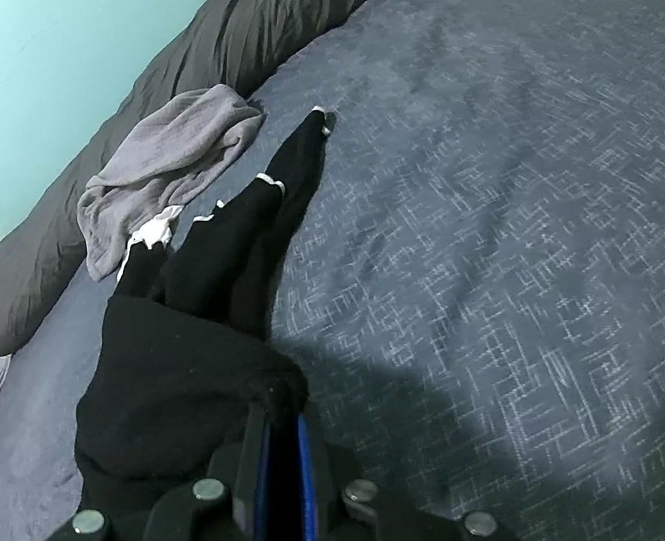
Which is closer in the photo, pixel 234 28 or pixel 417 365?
pixel 417 365

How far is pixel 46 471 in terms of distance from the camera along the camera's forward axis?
0.40m

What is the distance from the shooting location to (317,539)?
0.212 ft

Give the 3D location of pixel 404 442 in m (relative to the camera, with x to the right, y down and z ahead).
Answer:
(0.038, 0.084, 0.179)

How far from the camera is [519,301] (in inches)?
7.15

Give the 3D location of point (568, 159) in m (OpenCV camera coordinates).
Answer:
(0.148, -0.072, 0.203)

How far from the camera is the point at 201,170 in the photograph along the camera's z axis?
592 millimetres

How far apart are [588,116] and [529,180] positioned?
73 millimetres

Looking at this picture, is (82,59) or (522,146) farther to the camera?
(82,59)

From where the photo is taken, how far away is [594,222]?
174mm

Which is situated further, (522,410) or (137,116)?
(137,116)

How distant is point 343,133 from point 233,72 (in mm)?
400

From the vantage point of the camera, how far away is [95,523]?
0.06m

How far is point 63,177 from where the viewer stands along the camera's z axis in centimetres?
83.6

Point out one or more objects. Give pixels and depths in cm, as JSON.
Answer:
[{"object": "crumpled grey garment", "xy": [171, 160], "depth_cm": 56.8}, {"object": "long dark grey pillow", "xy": [285, 2], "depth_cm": 58.8}, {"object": "blue-grey bedspread", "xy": [537, 261], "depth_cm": 18.6}]

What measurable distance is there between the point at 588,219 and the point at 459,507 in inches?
6.27

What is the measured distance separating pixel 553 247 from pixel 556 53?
20.4 cm

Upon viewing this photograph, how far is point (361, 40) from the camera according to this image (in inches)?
20.57
